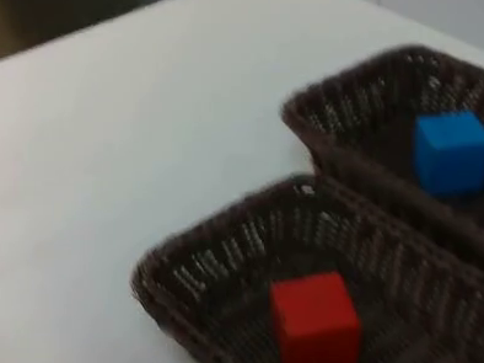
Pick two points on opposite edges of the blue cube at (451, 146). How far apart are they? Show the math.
Physical size ≈ 7.1 cm
Edge pixels: (448, 113), (457, 195)
Size in pixels = √((457 - 448)² + (195 - 113)²) = 82 px
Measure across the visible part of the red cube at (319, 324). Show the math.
Physical size ≈ 5.5 cm
Edge pixels: (276, 332), (357, 318)
Size in pixels = √((357 - 276)² + (332 - 318)²) = 82 px
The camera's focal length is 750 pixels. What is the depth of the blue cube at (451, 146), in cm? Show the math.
Depth = focal length · physical size / size in pixels = 750 · 7.1 / 82 = 64.9 cm
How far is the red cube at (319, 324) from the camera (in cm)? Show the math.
Depth = focal length · physical size / size in pixels = 750 · 5.5 / 82 = 50.3 cm
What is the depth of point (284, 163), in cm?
73.6
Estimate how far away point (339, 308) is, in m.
0.50
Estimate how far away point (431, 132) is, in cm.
63.7
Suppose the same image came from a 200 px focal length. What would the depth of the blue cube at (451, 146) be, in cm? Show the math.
Depth = focal length · physical size / size in pixels = 200 · 7.1 / 82 = 17.3 cm
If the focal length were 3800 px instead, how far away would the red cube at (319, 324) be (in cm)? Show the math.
Depth = focal length · physical size / size in pixels = 3800 · 5.5 / 82 = 254.9 cm
